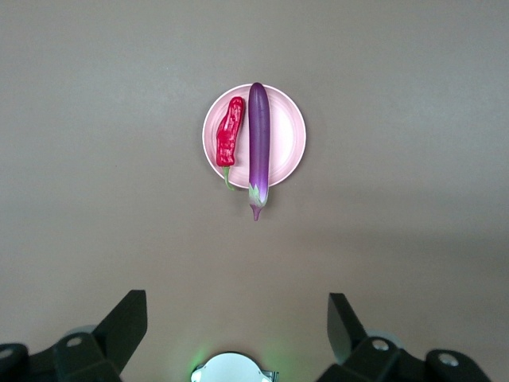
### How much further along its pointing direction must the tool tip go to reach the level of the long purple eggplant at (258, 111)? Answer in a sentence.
Along where the gripper points, the separation between its tips and the long purple eggplant at (258, 111) is 16.1 inches.

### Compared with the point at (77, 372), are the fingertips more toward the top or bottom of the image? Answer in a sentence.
The fingertips are closer to the top edge than the point at (77, 372).

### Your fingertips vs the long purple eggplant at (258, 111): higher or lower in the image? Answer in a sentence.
The fingertips are lower in the image.

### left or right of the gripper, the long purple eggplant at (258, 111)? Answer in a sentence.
The long purple eggplant at (258, 111) lies to the gripper's right.

